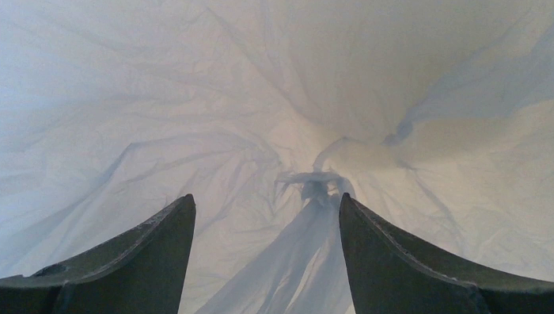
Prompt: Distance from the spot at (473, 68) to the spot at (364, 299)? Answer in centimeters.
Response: Roughly 23.4 cm.

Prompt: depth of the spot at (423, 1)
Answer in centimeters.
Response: It's roughly 26.4 cm from the lens.

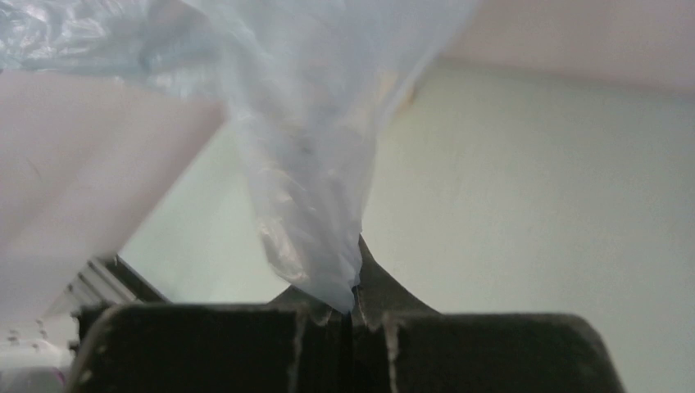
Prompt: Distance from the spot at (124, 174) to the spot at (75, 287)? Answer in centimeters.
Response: Roughly 26.2 cm.

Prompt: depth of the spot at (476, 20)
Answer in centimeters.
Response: It's roughly 64.0 cm from the lens.

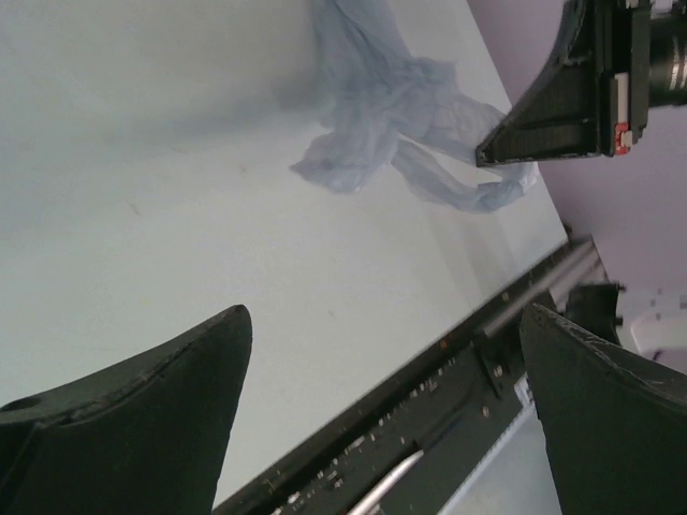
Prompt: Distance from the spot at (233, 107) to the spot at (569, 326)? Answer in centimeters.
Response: Roughly 40.9 cm.

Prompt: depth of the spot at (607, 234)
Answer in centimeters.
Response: It's roughly 79.0 cm from the lens.

